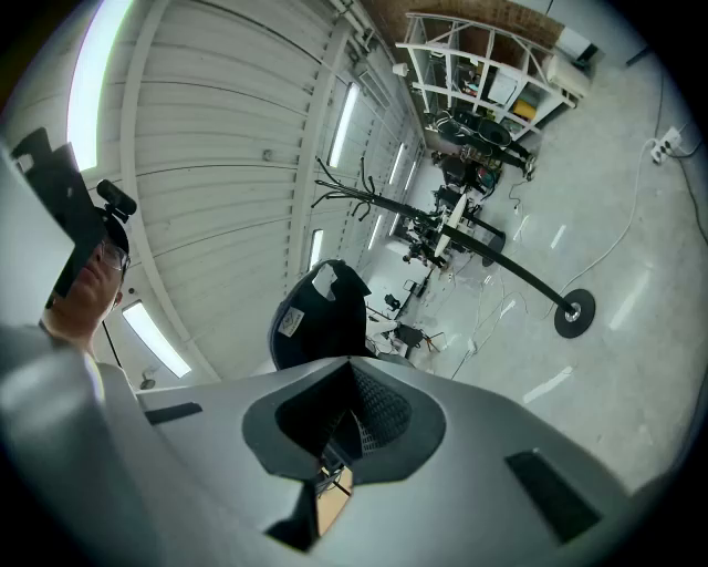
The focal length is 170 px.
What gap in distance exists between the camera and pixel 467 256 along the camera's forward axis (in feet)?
10.16

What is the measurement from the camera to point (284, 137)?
1.55 metres

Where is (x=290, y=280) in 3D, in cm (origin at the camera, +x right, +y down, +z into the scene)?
(-112.7, 2.3, 305.0)

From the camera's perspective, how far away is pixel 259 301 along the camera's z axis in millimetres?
2652

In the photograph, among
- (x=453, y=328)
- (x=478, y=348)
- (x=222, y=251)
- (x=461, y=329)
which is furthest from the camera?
(x=453, y=328)

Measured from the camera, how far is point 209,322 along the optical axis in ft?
6.09

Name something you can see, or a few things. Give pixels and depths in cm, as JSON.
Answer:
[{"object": "cap", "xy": [322, 317], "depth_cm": 21.3}]

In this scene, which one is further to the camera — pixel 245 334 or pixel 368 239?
pixel 368 239

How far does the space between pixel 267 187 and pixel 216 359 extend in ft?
8.96

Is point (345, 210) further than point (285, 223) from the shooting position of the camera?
Yes

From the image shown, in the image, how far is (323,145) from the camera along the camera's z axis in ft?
6.91

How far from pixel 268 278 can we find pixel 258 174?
1587 millimetres

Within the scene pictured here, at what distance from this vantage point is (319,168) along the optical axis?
230.0 centimetres

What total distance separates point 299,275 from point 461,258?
3.53 metres

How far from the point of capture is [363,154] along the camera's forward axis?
3.10 m

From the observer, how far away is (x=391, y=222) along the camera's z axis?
5695mm

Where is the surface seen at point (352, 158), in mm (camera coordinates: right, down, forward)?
(42, -2372, 2879)

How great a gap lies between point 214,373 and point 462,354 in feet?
11.46
